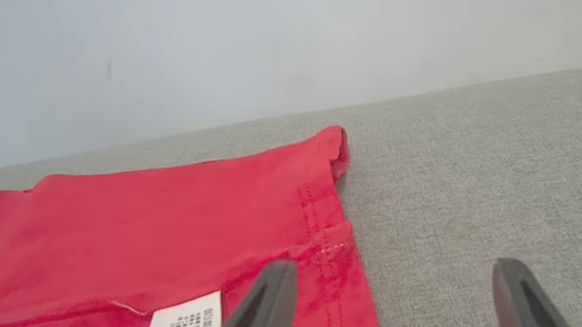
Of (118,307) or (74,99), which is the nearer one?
(118,307)

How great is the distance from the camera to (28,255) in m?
0.24

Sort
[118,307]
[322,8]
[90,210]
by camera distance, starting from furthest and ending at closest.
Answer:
[322,8] > [90,210] > [118,307]

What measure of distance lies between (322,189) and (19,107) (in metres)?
0.47

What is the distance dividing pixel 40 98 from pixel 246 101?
0.21 metres

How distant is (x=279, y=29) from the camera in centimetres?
53.3

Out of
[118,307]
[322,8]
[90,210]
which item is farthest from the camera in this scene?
[322,8]

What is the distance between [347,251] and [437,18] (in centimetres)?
39.2

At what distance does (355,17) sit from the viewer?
52.0 centimetres

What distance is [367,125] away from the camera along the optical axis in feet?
0.98

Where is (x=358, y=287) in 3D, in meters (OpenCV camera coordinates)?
(0.024, 0.045, 0.177)

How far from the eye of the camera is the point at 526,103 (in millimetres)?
278

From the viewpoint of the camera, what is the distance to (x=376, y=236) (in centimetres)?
20.5

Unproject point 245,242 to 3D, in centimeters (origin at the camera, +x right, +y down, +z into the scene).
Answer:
(-1.9, 3.3, 21.6)

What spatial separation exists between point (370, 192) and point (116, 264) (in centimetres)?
11.3

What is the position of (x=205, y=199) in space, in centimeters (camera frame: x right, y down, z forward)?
(-4.0, 1.8, 25.4)

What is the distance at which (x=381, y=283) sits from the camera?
18.2cm

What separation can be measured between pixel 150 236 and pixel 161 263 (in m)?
0.02

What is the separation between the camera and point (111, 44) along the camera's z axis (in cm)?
55.2

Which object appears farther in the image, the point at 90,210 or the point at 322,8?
the point at 322,8

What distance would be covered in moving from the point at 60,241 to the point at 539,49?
1.616 ft

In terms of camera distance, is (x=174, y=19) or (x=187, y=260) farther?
(x=174, y=19)

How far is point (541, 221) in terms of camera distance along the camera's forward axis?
0.620 feet
